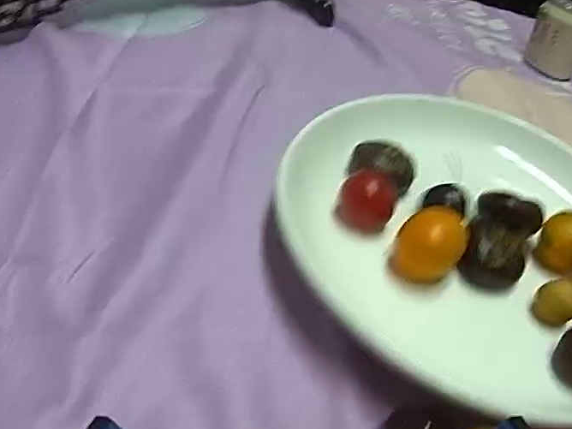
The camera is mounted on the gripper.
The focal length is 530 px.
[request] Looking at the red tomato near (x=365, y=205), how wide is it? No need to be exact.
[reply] It's about 3 cm across.
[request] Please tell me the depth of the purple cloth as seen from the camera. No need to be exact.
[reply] I'd estimate 26 cm.
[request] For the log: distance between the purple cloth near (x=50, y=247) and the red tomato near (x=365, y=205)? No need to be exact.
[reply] roughly 17 cm
